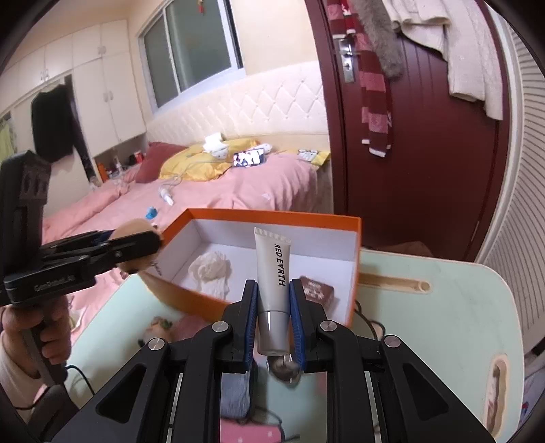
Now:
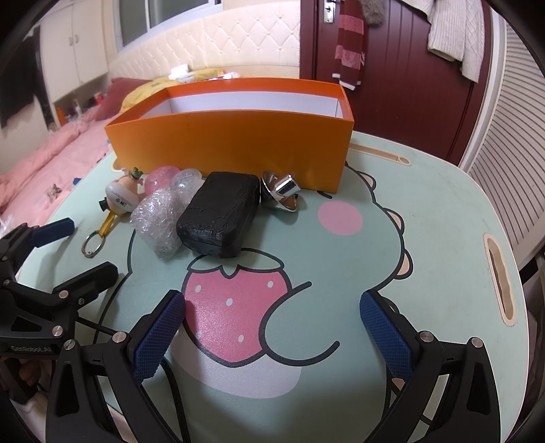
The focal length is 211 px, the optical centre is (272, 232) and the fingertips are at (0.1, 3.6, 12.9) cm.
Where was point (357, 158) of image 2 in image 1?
[374, 298]
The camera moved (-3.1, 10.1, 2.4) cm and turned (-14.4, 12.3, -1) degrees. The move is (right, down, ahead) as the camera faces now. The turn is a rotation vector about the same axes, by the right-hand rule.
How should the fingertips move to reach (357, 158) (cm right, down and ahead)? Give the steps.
Same point in image 1: (374, 298)
Lens distortion: too large to triangulate
Depth ≈ 20.9 cm
Right of the camera ≈ 9.4 cm
Down from the camera ≈ -8.1 cm
Offset = (right, down, depth) − fingertips = (9.4, -8.1, 20.9) − (0.1, 3.6, 12.9) = (9.3, -11.7, 8.0) cm
Between the fingers? no
